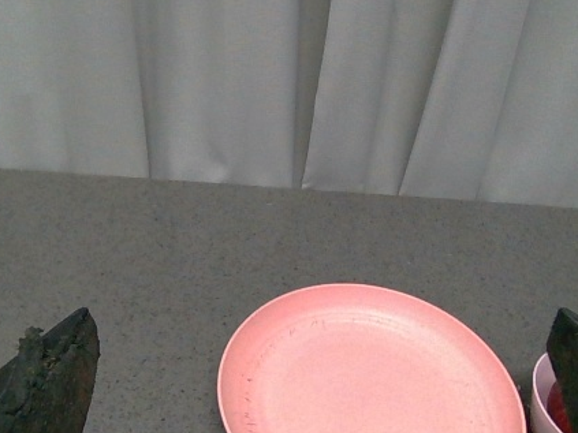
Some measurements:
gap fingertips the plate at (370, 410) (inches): 13.6
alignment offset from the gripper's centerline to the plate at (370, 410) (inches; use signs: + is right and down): (2.8, 10.4)
